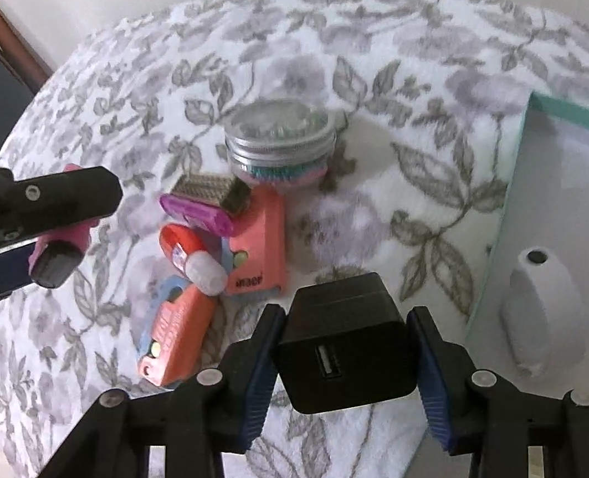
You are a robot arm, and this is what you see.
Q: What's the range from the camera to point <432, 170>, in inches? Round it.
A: It's about 8 inches away.
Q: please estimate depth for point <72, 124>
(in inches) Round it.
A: Approximately 16 inches.
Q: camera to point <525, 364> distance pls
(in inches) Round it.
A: 5 inches from the camera.
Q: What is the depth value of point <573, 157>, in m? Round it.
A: Looks like 0.17 meters.
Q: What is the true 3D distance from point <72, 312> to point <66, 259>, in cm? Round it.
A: Looks like 20 centimeters.
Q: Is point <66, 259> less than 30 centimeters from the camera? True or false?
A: true
